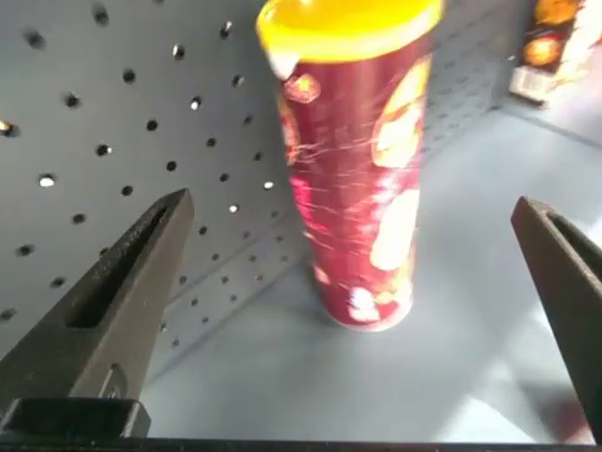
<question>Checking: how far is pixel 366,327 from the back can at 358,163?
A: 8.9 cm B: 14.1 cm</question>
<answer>B</answer>
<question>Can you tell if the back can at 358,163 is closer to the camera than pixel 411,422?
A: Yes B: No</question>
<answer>A</answer>
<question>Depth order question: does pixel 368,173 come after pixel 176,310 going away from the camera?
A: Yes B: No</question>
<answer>B</answer>
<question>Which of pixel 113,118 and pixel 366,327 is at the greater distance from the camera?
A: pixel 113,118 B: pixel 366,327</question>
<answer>B</answer>
